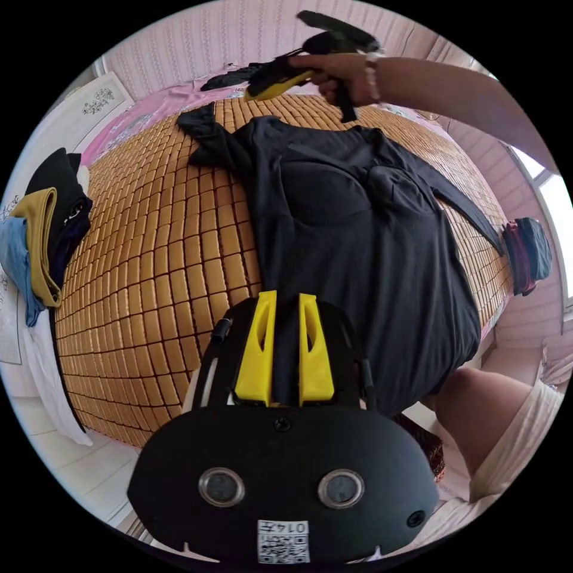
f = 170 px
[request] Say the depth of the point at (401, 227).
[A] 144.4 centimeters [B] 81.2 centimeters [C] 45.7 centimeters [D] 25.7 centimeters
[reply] D
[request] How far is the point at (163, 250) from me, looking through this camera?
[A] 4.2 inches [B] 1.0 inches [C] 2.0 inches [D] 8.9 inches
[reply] D
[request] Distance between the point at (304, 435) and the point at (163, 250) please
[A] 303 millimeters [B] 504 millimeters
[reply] A
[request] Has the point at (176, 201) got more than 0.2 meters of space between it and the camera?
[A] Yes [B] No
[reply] A
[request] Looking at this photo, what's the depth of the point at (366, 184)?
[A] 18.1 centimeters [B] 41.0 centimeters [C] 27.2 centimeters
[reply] C
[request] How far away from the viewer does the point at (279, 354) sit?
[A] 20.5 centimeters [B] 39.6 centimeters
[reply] A
